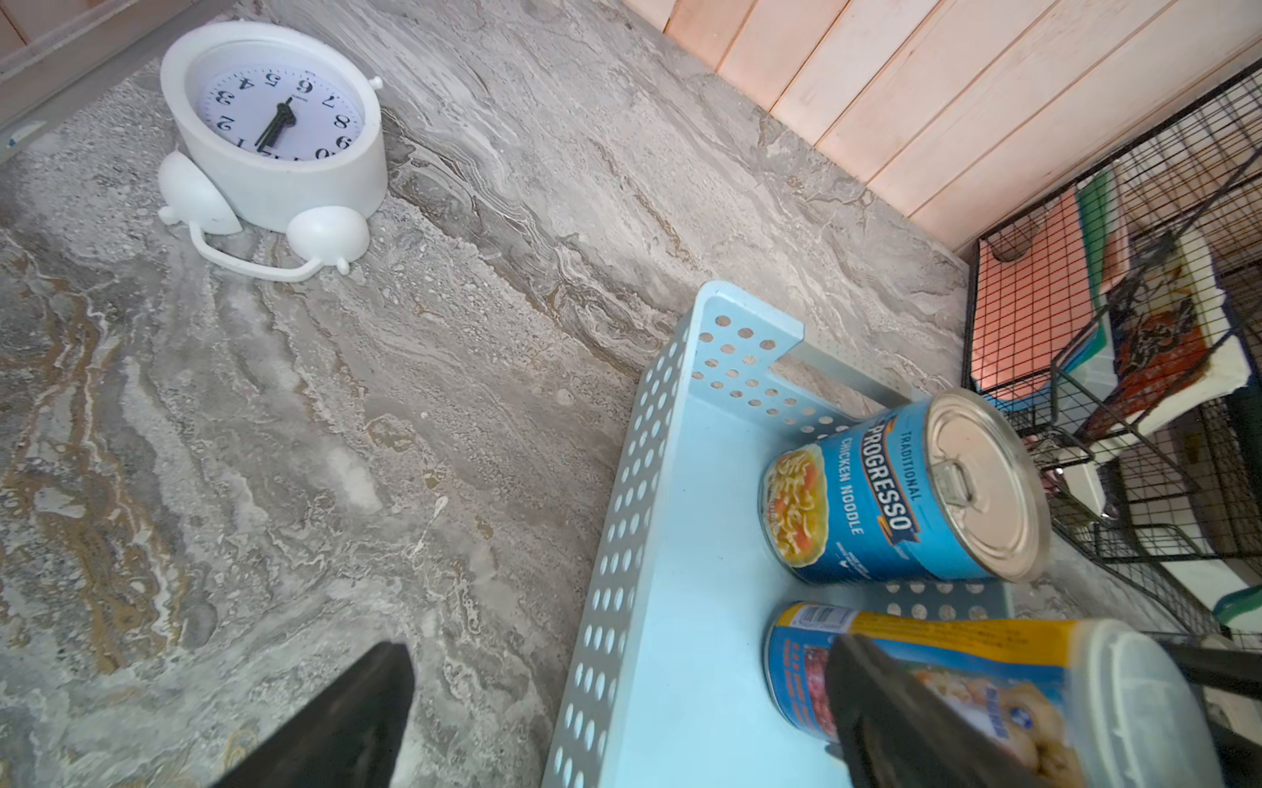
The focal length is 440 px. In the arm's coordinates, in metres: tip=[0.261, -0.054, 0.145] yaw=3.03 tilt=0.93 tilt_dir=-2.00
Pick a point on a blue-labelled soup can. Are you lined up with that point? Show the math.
Blue-labelled soup can: pixel (913, 496)
Where the gripper would land if it went straight down: (510, 623)
Error right in the picture ≈ 0.151 m
Error up in the picture ≈ 0.047 m
Picture right, in the arm's axes = (cos(yaw), sin(yaw)) = (cos(3.03), sin(3.03)) = (-0.994, 0.111)
Picture up, in the arm's axes = (-sin(yaw), cos(yaw)) = (-0.111, -0.994)
Move = error right × picture right + error up × picture up = 0.151 × (-0.994, 0.111) + 0.047 × (-0.111, -0.994) = (-0.155, -0.030) m
Target = tip + move = (0.261, -0.054) + (-0.155, -0.030) = (0.106, -0.084) m
Distance to move = √((-0.155)² + (-0.030)²) = 0.158 m
Lined up (within 0.02 m)? 0.158 ≥ 0.02, so no
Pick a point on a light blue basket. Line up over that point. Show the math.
Light blue basket: pixel (668, 712)
Where the gripper would land if it went straight down: (510, 623)
Error right in the picture ≈ 0.081 m
Error up in the picture ≈ -0.039 m
Picture right, in the arm's axes = (cos(yaw), sin(yaw)) = (cos(3.03), sin(3.03)) = (-0.994, 0.111)
Picture up, in the arm's axes = (-sin(yaw), cos(yaw)) = (-0.111, -0.994)
Move = error right × picture right + error up × picture up = 0.081 × (-0.994, 0.111) + (-0.039) × (-0.111, -0.994) = (-0.076, 0.048) m
Target = tip + move = (0.261, -0.054) + (-0.076, 0.048) = (0.185, -0.006) m
Distance to move = √((-0.076)² + 0.048²) = 0.090 m
Lined up already (within 0.02 m)? 0.090 ≥ 0.02, so no
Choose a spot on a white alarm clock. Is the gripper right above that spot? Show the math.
White alarm clock: pixel (273, 105)
Where the gripper would land if it went straight down: (510, 623)
Error right in the picture ≈ -0.140 m
Error up in the picture ≈ 0.220 m
Picture right, in the arm's axes = (cos(yaw), sin(yaw)) = (cos(3.03), sin(3.03)) = (-0.994, 0.111)
Picture up, in the arm's axes = (-sin(yaw), cos(yaw)) = (-0.111, -0.994)
Move = error right × picture right + error up × picture up = -0.140 × (-0.994, 0.111) + 0.220 × (-0.111, -0.994) = (0.115, -0.234) m
Target = tip + move = (0.261, -0.054) + (0.115, -0.234) = (0.376, -0.288) m
Distance to move = √(0.115² + (-0.234)²) = 0.261 m
Lined up (within 0.02 m)? 0.261 ≥ 0.02, so no
